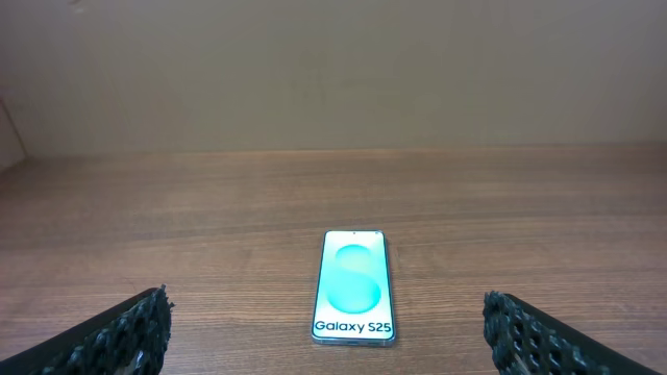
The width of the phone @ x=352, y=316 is 0.07 m.
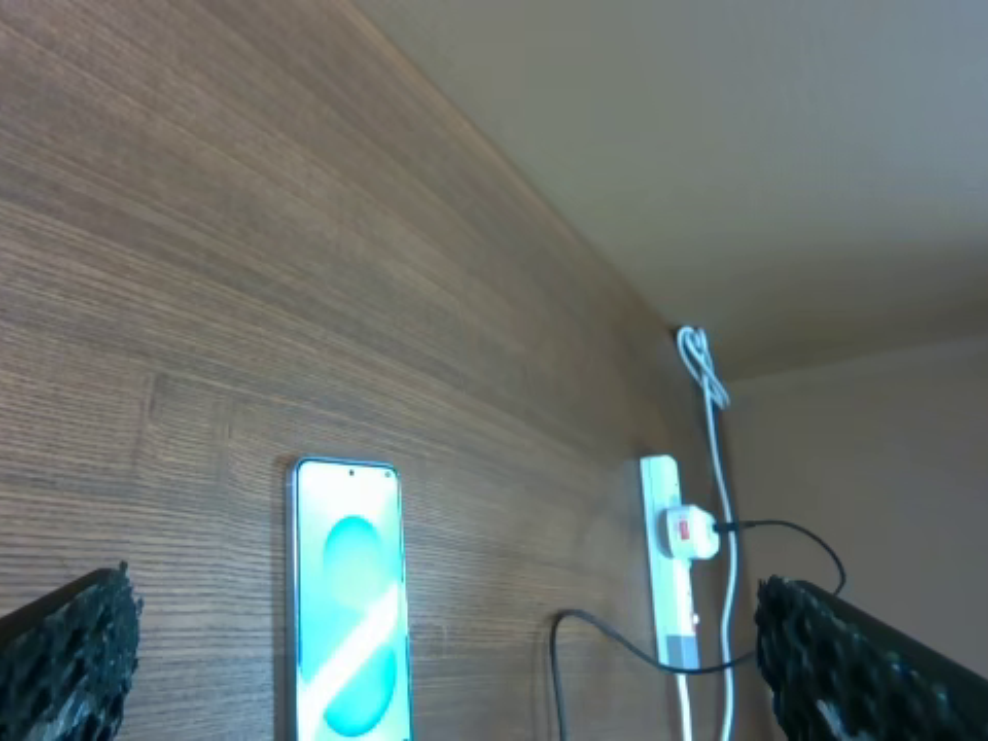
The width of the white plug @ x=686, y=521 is 0.05 m.
